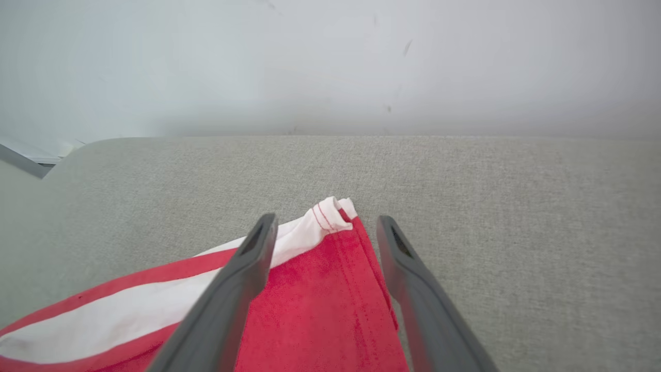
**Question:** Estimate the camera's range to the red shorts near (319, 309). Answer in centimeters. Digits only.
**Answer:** 15.8

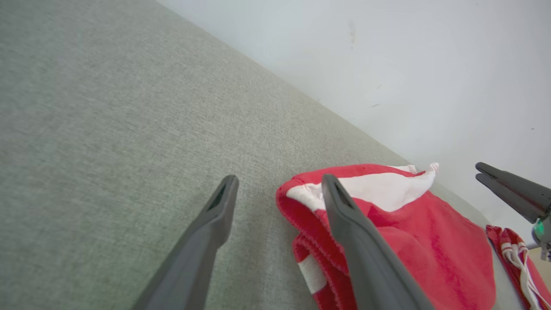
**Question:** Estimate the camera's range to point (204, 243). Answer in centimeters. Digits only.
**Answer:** 6.7

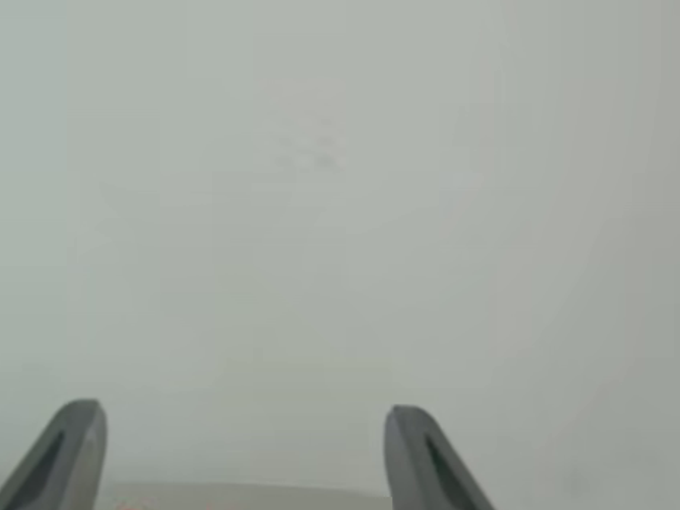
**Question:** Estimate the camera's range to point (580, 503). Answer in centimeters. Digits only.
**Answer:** 75.1

